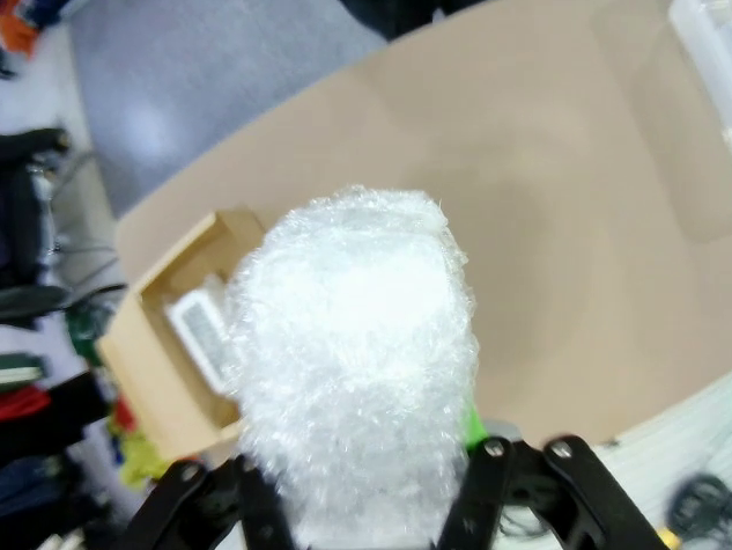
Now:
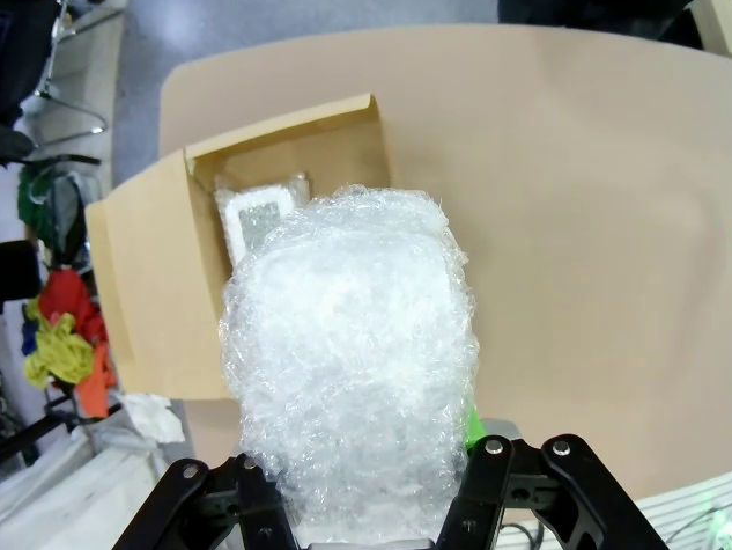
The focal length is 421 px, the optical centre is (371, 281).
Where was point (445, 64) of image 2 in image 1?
[278, 147]
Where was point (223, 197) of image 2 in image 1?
[169, 309]
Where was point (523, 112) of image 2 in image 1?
[346, 156]
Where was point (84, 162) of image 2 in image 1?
[113, 290]
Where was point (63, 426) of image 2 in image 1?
hidden
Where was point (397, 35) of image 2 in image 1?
[239, 141]
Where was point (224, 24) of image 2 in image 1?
[179, 133]
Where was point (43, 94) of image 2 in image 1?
[55, 249]
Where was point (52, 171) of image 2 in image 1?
[90, 307]
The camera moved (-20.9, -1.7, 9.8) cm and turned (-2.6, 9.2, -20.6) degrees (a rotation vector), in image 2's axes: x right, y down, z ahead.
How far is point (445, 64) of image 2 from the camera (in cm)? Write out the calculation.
Same point in image 1: (278, 147)
Lens distortion: too large to triangulate
Depth by eye ≈ 40.0 cm
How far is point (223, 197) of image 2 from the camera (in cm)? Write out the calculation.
Same point in image 1: (169, 309)
Lens distortion: too large to triangulate
Depth by eye ≈ 38.2 cm
